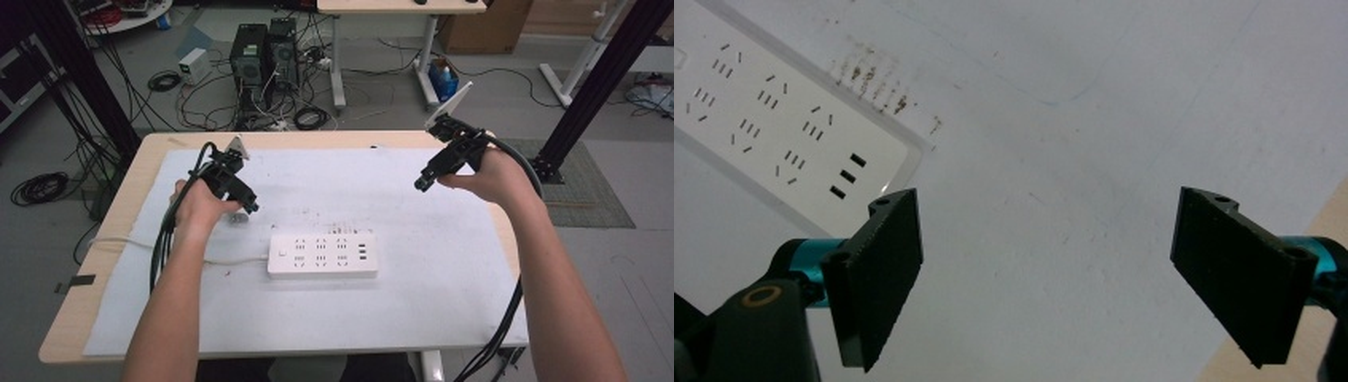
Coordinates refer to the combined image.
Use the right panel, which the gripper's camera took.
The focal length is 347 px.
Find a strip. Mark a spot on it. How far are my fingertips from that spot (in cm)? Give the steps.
Where the fingertips would meet: at (1038, 210), depth: about 11.2 cm
Strip: at (776, 136), depth: about 25.1 cm
Ahead = object depth - fingertip depth = 25.1 - 11.2 = 13.9 cm
Right of the fingertips: about -18.0 cm
Down from the fingertips: about -4.6 cm
Total distance = sqrt(ahead^2 + right^2 + down^2) = sqrt(13.9^2 + (-18.0)^2 + (-4.6)^2) = 23.2 cm
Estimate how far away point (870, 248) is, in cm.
7.3
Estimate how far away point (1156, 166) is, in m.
0.262
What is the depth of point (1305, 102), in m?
0.255
